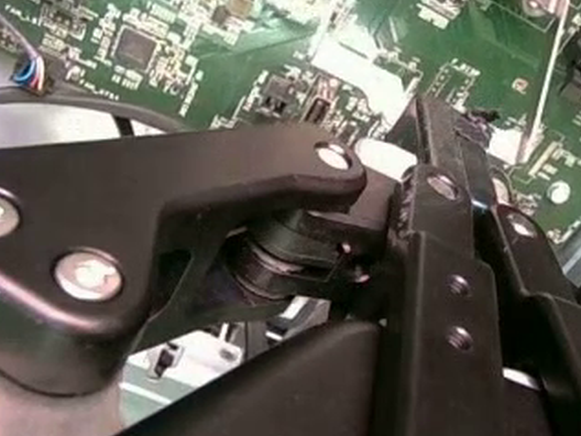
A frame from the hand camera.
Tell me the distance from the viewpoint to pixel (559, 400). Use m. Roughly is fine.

0.09 m

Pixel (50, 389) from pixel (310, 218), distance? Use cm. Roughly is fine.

5 cm

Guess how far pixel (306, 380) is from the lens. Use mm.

77 mm

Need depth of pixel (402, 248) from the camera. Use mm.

100 mm

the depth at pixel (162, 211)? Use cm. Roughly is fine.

9 cm

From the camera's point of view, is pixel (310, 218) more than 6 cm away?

Yes

